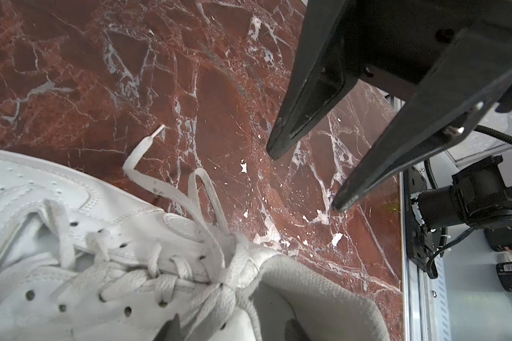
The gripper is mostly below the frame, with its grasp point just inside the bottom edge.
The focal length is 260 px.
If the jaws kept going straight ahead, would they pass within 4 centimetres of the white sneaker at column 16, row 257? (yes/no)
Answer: no
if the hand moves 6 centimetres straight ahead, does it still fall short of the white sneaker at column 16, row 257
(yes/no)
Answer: no
